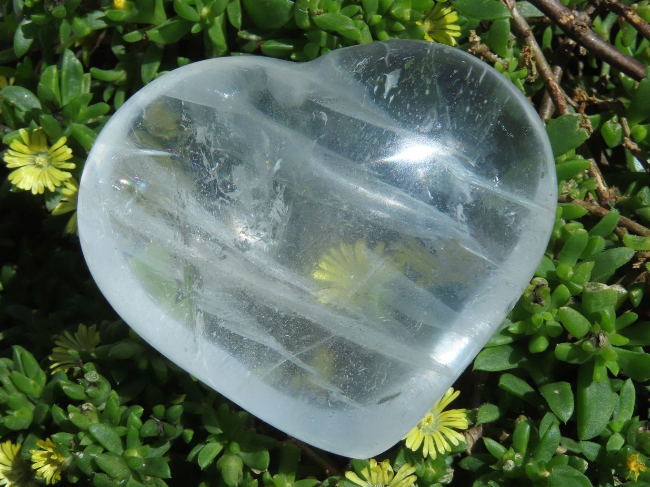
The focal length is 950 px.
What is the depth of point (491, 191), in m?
0.184
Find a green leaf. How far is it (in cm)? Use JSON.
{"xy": [592, 403], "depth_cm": 20.5}
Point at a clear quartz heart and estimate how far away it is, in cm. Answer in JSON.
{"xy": [322, 229], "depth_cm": 18.0}
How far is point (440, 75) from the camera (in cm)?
19.1
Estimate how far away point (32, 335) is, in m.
0.237
